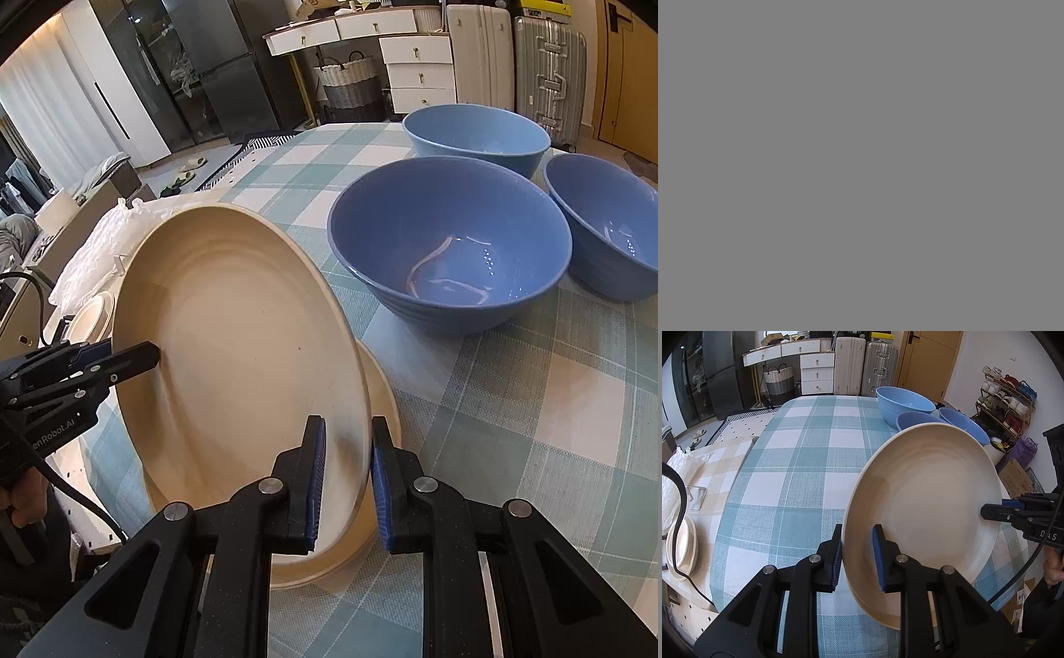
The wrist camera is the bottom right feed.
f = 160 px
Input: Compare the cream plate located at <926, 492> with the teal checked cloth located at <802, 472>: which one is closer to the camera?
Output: cream plate
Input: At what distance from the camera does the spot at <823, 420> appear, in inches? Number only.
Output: 21.0
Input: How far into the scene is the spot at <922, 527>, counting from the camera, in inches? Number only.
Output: 5.5
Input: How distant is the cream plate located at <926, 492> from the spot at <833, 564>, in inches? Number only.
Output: 4.2
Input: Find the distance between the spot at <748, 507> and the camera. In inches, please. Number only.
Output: 11.0
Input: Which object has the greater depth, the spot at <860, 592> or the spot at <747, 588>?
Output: spot at <860, 592>
